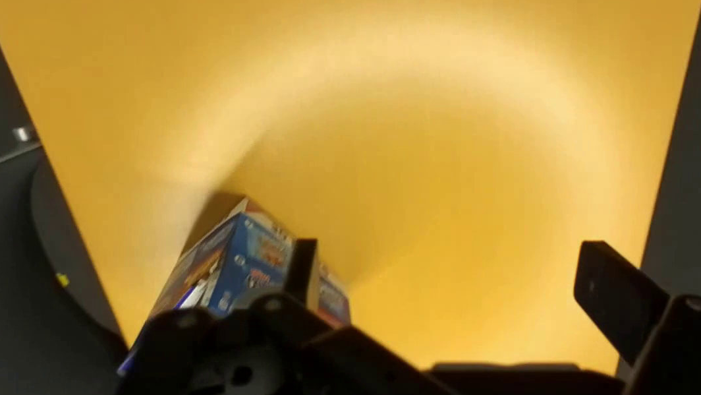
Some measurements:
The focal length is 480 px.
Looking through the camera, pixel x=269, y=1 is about 61.8 centimeters away.
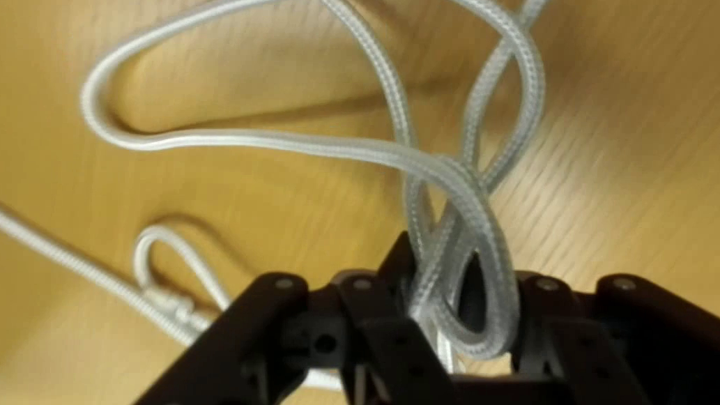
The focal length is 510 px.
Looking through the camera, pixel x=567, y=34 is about 17.7 centimeters away.
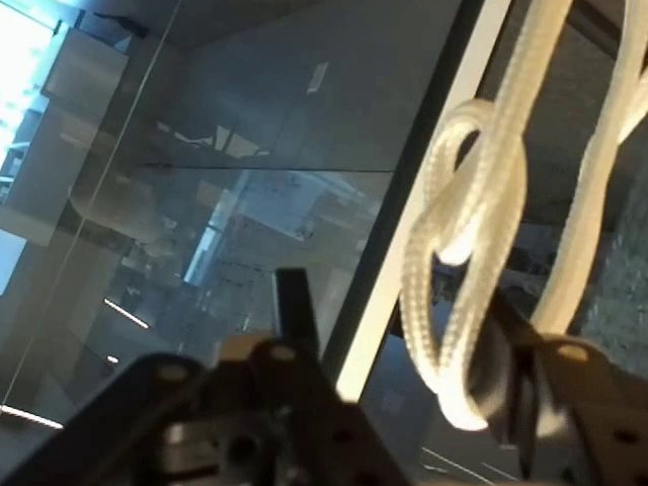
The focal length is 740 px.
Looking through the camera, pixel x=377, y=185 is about 251.8 centimeters away.
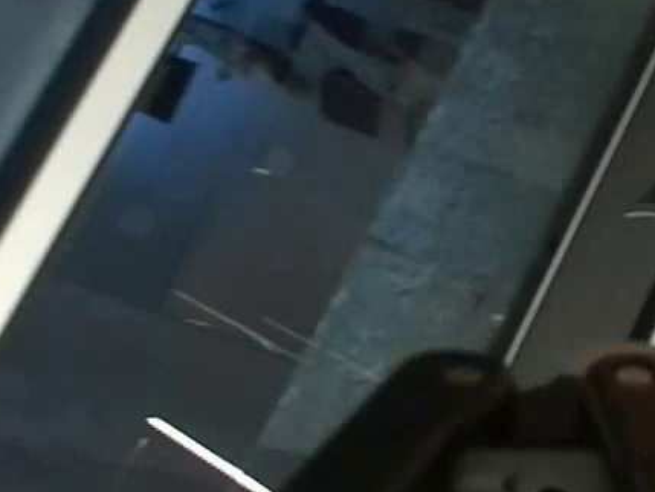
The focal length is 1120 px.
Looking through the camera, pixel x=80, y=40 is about 247.8 centimeters away.
